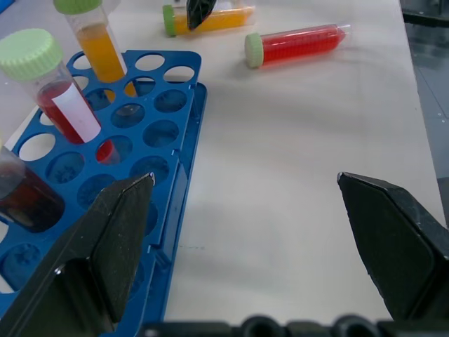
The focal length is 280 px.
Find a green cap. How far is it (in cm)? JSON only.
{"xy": [30, 52], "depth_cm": 15.2}
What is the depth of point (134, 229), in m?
0.08
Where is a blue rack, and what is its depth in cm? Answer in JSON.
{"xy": [151, 128], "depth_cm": 21.9}
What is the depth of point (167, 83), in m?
0.24
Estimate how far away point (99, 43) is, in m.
0.22
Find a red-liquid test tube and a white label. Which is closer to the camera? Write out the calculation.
Red-liquid test tube: at (285, 45), depth ≈ 29.6 cm
White label: at (71, 102), depth ≈ 18.2 cm
Compare the depths: 18.2 < 29.6
Answer: white label
